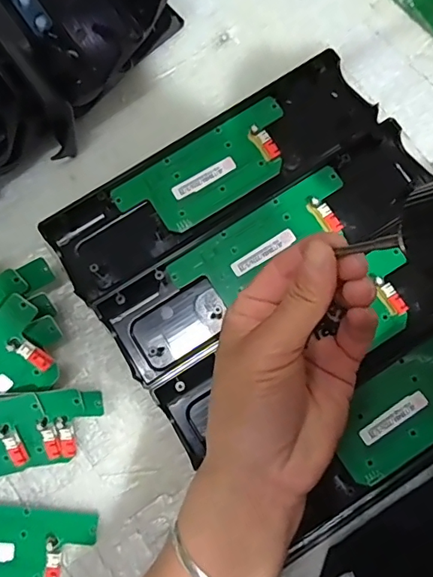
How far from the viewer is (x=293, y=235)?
333 mm

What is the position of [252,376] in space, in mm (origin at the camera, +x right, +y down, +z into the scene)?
(15, 37, 200)

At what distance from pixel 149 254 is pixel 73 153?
0.323ft

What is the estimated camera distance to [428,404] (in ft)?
1.033

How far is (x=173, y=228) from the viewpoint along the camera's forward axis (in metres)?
0.336

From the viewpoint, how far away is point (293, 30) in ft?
1.211

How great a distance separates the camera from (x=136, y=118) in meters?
0.361

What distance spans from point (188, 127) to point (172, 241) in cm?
8.9

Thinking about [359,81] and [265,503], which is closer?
[265,503]

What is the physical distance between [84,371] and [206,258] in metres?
0.114

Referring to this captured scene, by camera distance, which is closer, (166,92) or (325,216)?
(325,216)

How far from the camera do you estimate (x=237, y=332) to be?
23.3 centimetres

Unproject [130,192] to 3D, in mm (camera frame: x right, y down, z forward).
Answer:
(-62, -70, 342)

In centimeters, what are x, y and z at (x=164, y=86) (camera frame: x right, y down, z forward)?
(-4.0, -15.7, 36.4)

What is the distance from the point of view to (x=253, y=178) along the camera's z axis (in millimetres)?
342

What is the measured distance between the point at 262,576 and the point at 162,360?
147mm

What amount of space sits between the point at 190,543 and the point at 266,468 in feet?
0.172

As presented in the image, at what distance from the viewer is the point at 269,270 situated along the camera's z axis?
0.769 ft

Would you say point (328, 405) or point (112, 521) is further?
point (112, 521)

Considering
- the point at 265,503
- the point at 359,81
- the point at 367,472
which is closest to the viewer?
the point at 265,503

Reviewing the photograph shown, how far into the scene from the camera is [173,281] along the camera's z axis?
33.1 centimetres

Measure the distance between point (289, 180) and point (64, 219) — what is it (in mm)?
162

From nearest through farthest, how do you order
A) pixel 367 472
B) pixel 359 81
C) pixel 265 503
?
1. pixel 265 503
2. pixel 367 472
3. pixel 359 81
